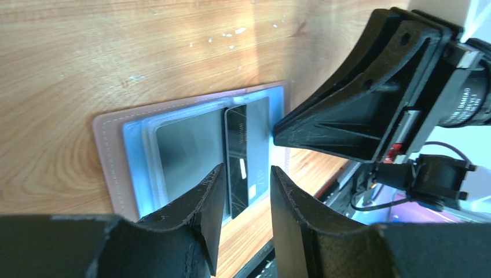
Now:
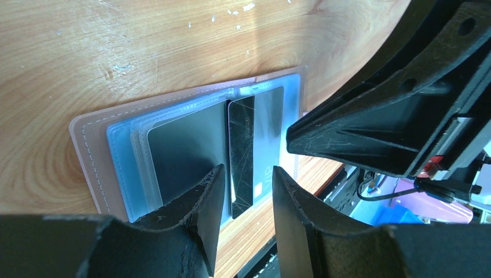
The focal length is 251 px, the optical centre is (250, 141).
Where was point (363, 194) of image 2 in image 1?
[357, 205]
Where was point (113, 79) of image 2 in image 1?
[129, 87]
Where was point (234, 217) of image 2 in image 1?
[233, 217]
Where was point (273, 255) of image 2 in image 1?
[269, 261]
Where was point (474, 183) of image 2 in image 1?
[461, 190]
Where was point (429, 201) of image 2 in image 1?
[424, 214]
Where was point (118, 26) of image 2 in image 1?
[135, 45]
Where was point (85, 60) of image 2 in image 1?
[108, 71]
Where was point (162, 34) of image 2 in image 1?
[168, 52]
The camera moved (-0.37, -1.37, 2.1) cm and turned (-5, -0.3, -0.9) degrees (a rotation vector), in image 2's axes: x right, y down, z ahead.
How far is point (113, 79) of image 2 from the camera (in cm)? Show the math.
Match in image 1: (129, 87)
Lens distortion: small
With the camera's turn undone = (129, 87) rotated by (5, 0.3, 0.9) degrees = (129, 62)
Disparity in y = 62 - 79 = -17 px
Pixels from centre = 62 - 141 = -79 px
Depth = (focal length * move down - pixels from centre * move ahead) / disparity = (251 * (-1.37) - (-79) * 2.1) / (-17) = (-343.87 - (-165.9)) / (-17) = -177.97 / (-17) = 10.5 cm
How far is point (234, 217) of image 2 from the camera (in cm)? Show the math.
Match in image 1: (233, 217)
Lens distortion: small
With the camera's turn undone = (233, 217) rotated by (5, 0.3, 0.9) degrees = (234, 193)
Disparity in y = 193 - 217 = -24 px
Pixels from centre = 193 - 141 = 52 px
Depth = (focal length * move down - pixels from centre * move ahead) / disparity = (251 * (-1.37) - 52 * 2.1) / (-24) = (-343.87 - 109.2) / (-24) = -453.07 / (-24) = 18.9 cm
